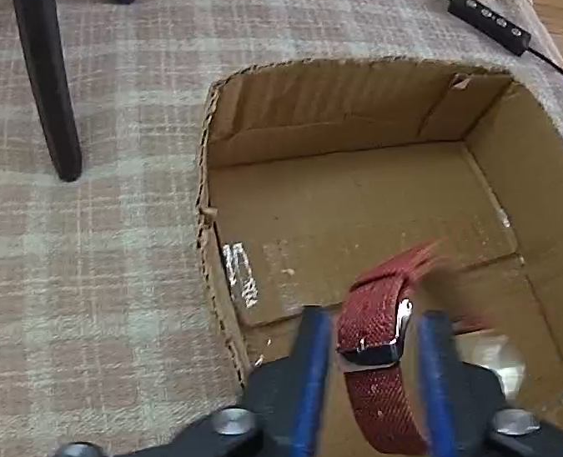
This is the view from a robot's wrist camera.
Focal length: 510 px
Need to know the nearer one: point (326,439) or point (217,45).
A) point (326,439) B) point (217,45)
A
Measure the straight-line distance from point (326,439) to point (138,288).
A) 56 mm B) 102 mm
B
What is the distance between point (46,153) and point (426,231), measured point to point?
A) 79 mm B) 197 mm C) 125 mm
B
